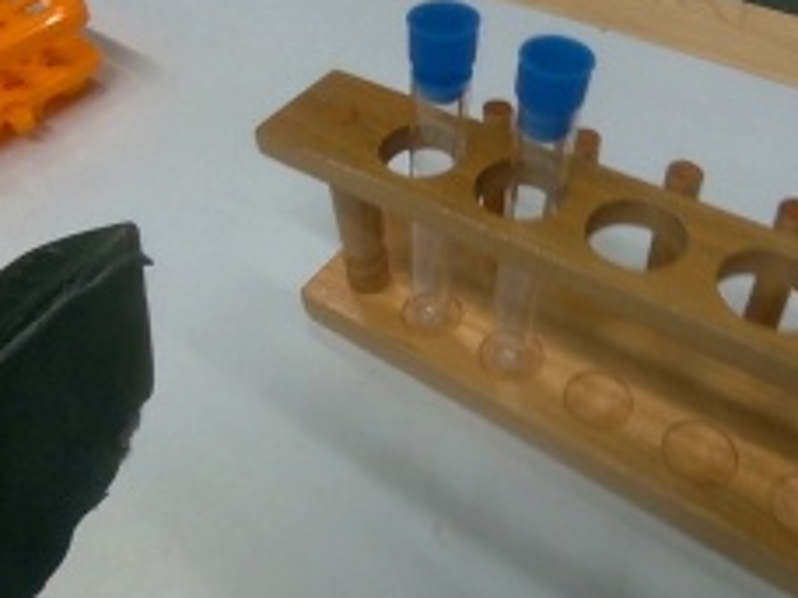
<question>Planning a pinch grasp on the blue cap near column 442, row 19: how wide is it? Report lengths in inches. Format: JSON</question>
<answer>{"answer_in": 0.5}</answer>
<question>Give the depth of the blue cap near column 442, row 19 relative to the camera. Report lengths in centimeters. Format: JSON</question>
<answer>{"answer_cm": 16.9}</answer>
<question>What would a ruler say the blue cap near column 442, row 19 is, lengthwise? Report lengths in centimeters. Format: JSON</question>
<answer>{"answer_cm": 2.2}</answer>
